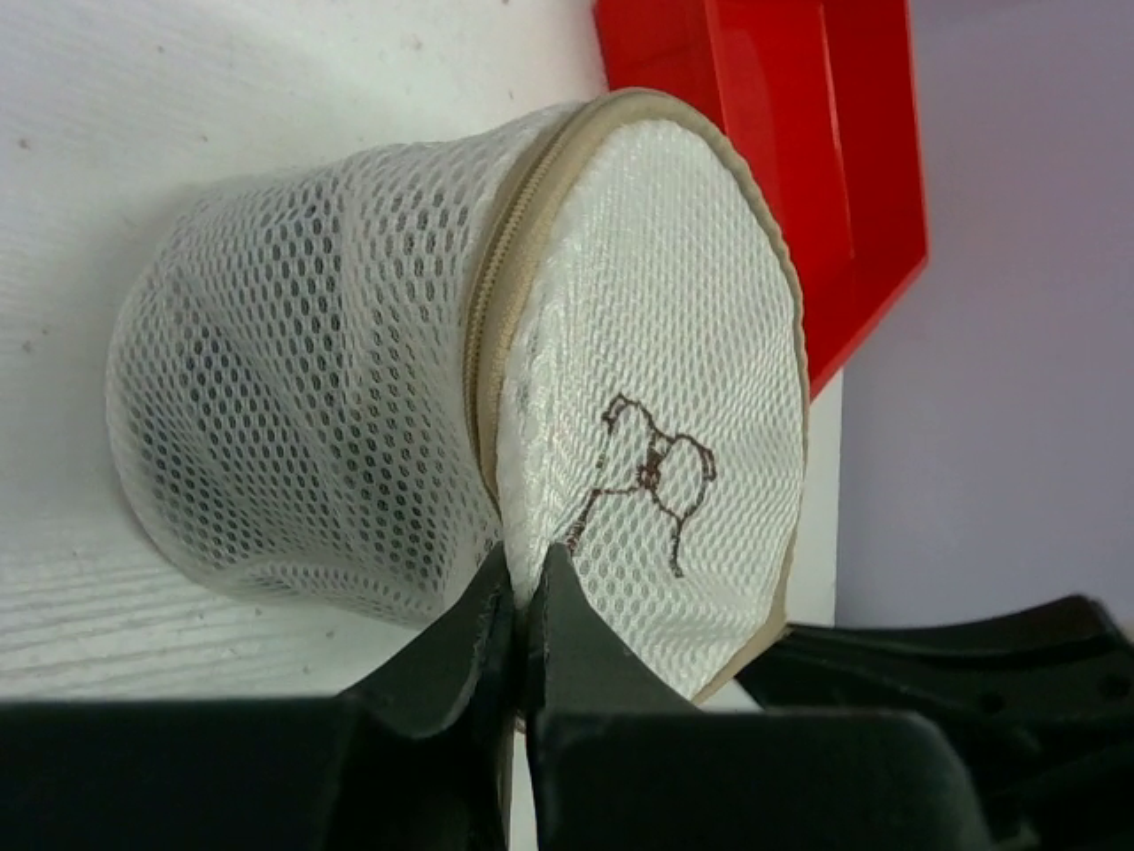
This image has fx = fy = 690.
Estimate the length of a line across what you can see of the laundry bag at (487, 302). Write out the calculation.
Actual size: about 12.0 cm
Edges: (416, 622), (529, 115)
Apparent size = sqrt((529 - 416)^2 + (622 - 115)^2) = 519 px
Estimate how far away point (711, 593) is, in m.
0.182
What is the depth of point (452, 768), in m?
0.046
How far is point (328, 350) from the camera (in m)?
0.146
